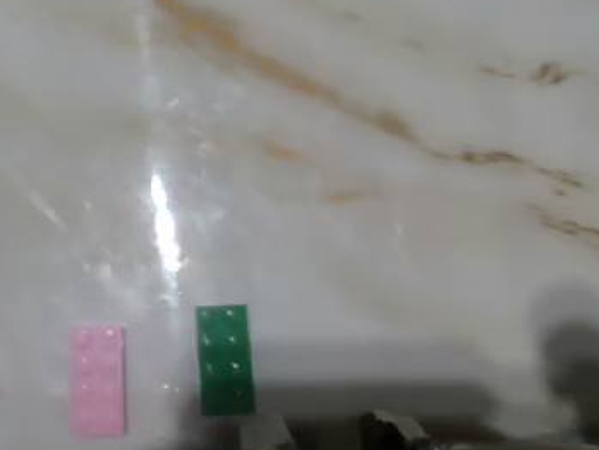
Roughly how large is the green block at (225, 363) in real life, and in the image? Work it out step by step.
True size ≈ 3.3 cm
Endpoints: (222, 306), (228, 414)
Size in pixels = √((228 − 222)² + (414 − 306)²) = 108 px
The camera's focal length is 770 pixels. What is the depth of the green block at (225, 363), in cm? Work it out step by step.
Depth = focal length × true size ÷ size in pixels = 770 × 3.3 ÷ 108 = 23.5 cm
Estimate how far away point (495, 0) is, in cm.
25.0
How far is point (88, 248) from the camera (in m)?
0.242
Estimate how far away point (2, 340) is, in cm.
23.9
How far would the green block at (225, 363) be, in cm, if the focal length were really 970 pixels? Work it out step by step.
Depth = focal length × true size ÷ size in pixels = 970 × 3.3 ÷ 108 = 29.6 cm
